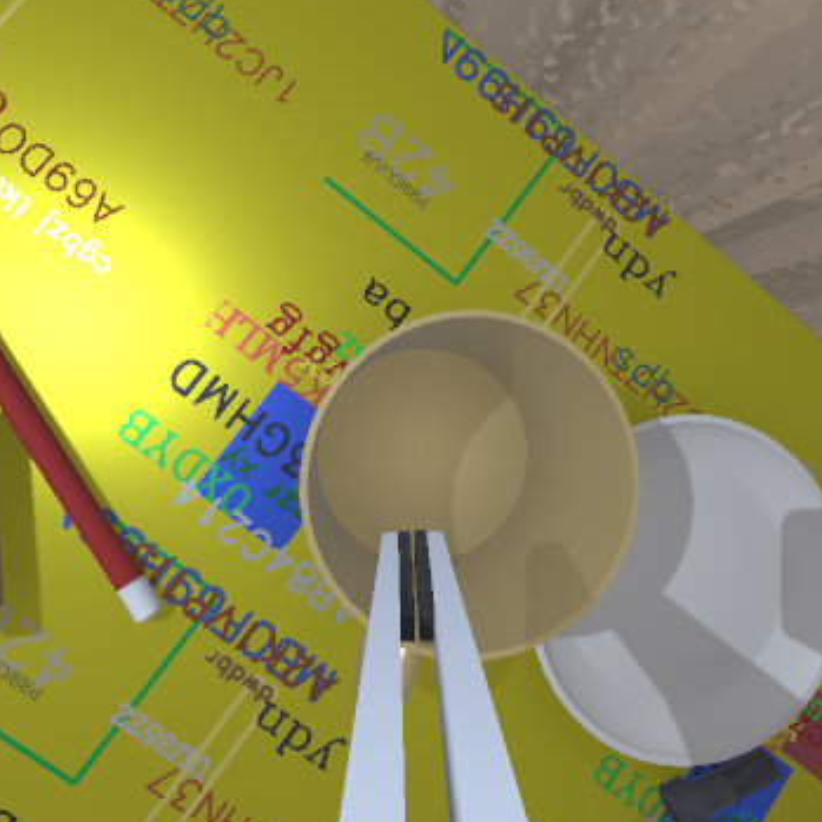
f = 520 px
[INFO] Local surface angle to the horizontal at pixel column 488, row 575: 89 deg
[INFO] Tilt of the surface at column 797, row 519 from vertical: 61 deg
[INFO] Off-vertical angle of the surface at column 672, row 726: 62 deg
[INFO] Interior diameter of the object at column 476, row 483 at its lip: 9 centimetres
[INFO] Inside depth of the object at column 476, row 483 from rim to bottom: 7 centimetres
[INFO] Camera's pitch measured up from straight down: 9 deg
